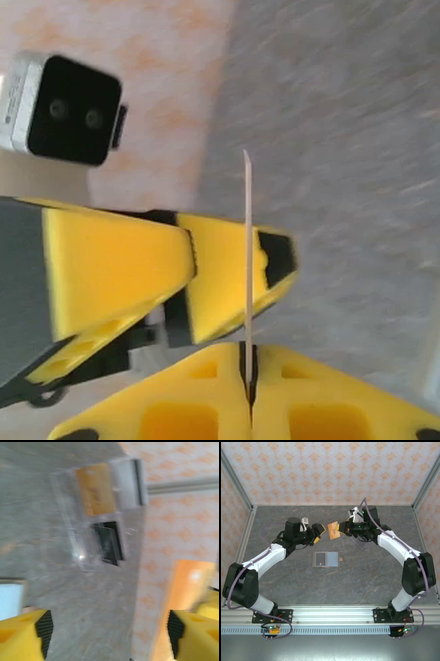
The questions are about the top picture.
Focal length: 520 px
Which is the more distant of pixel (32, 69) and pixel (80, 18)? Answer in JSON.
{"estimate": "pixel (80, 18)"}
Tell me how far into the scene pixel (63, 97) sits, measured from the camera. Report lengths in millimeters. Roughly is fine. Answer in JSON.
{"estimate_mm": 210}
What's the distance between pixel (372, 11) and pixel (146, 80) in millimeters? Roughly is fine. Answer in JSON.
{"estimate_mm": 366}
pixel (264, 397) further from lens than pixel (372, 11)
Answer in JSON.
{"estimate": false}
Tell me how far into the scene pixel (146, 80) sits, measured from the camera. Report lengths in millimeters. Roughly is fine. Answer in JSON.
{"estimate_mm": 692}
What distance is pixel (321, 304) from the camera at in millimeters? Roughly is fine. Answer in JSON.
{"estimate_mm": 431}
